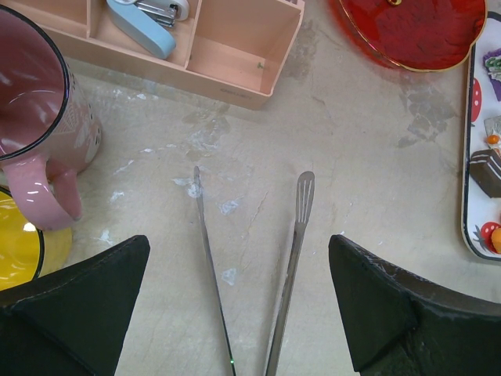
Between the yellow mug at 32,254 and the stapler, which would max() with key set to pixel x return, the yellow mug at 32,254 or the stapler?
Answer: the stapler
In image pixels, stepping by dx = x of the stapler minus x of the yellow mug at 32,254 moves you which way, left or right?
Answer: right
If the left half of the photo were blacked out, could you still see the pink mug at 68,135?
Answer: no
